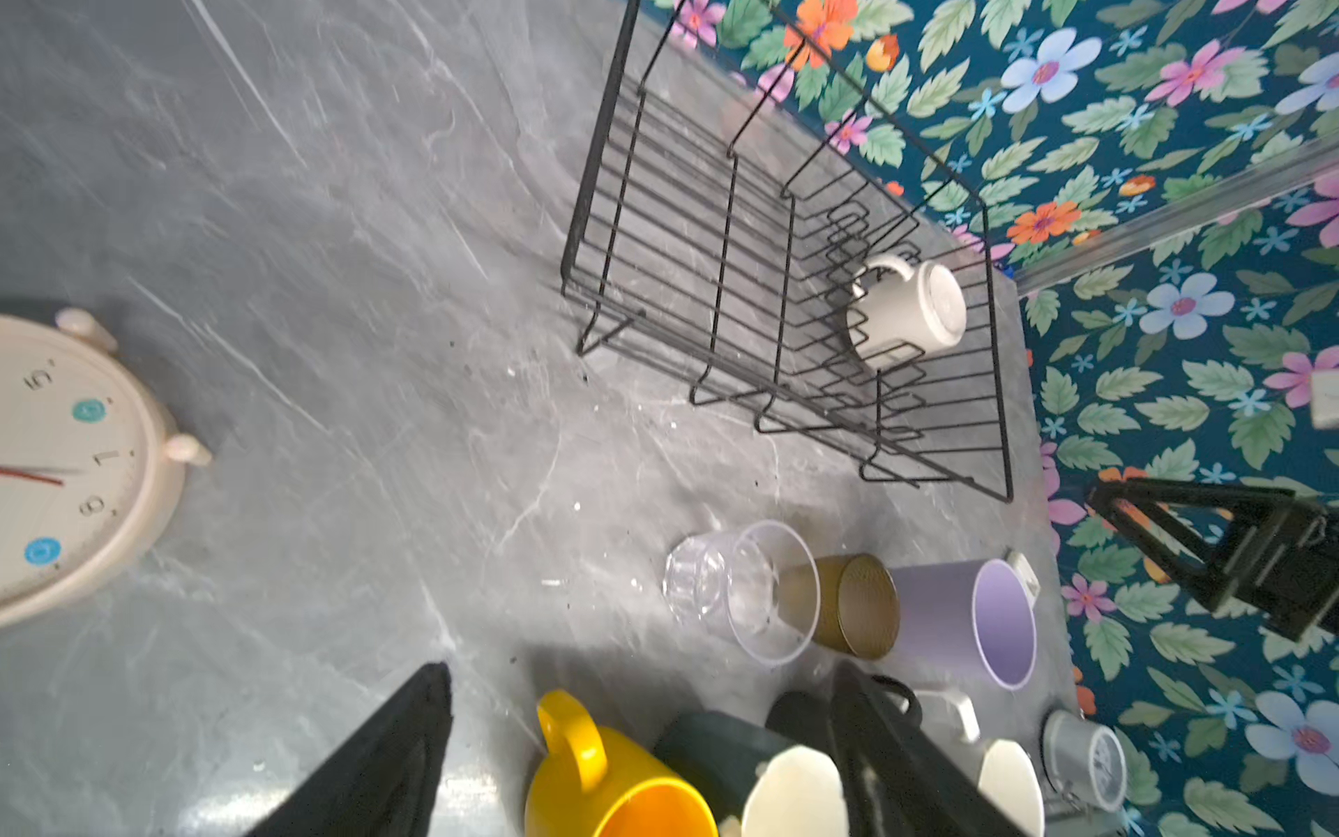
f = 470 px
Q: For this photo, is the white mug at (909,315) or the yellow mug at (602,789) closer to the camera?
A: the yellow mug
